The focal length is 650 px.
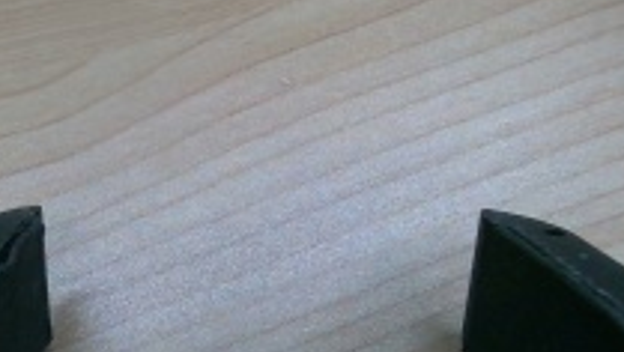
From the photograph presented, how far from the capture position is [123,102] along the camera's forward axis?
0.129 m

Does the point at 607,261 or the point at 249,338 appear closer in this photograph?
the point at 607,261

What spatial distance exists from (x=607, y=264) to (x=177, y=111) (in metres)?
0.082

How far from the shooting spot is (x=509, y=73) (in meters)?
0.148

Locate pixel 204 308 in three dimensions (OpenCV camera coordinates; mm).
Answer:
(-18, 23, 108)

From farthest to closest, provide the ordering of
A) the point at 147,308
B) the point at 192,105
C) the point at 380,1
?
the point at 380,1, the point at 192,105, the point at 147,308

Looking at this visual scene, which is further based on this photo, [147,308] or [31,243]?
[147,308]

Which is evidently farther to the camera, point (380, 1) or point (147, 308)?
point (380, 1)

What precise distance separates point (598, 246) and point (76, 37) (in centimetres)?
11.1

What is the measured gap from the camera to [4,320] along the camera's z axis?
71 millimetres

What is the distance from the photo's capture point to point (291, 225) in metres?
0.120

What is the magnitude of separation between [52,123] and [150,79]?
2.3 centimetres

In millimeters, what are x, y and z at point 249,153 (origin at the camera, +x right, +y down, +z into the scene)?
(-13, -4, 127)

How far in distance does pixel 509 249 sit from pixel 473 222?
0.044m

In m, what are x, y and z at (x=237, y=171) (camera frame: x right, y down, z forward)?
(-0.015, -0.001, 0.124)

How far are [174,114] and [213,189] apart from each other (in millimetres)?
19

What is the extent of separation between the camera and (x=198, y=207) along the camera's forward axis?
0.390ft

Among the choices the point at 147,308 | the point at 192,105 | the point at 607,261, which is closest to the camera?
the point at 607,261

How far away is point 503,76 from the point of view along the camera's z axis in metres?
0.147

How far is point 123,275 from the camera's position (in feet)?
0.358

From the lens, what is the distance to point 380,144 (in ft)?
0.436

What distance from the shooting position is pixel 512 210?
0.129 metres
